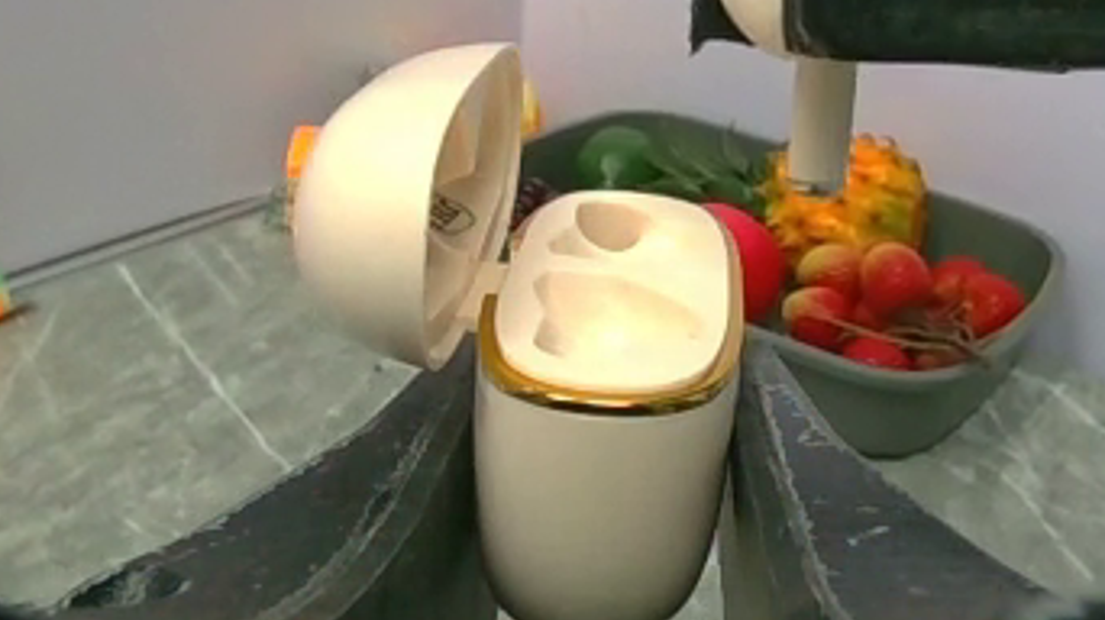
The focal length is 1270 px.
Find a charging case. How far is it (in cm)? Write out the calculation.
Location: (605, 324)
Endpoints: (401, 65), (702, 566)
Size in pixels = √((702 - 401)² + (566 - 65)²) = 584 px
Actual size ≈ 5.3 cm
Distance from the camera = focal length × actual size / size in pixels = 1270 × 5.3 / 584 = 11.5 cm
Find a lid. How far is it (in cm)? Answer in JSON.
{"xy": [405, 188], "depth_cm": 10.2}
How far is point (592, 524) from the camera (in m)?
0.103
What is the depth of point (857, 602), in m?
0.074
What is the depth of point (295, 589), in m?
0.076
